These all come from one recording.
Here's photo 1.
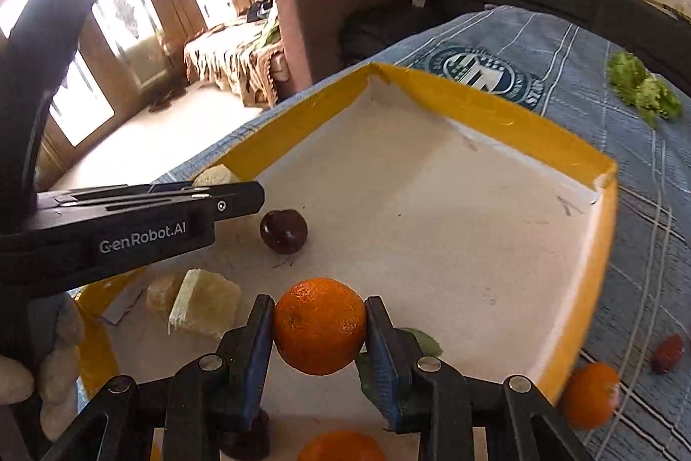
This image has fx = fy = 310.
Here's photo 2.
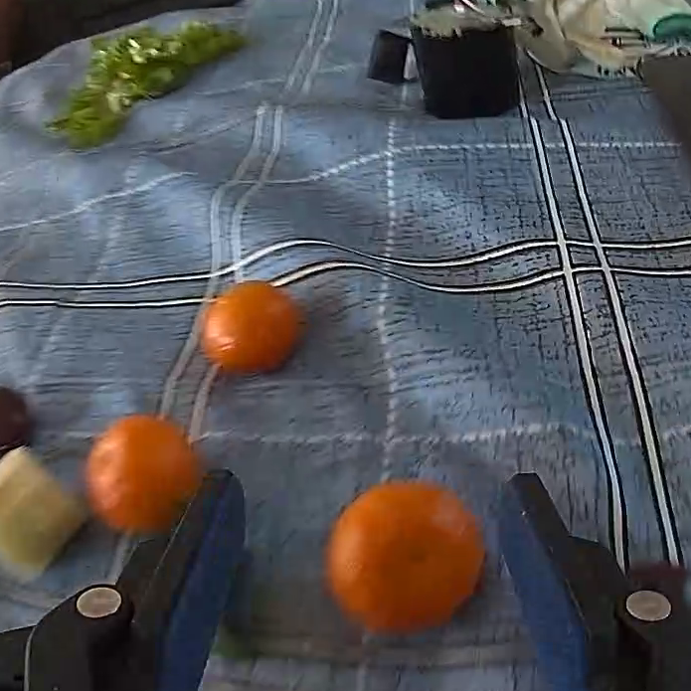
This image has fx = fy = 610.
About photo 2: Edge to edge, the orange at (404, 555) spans four centimetres.
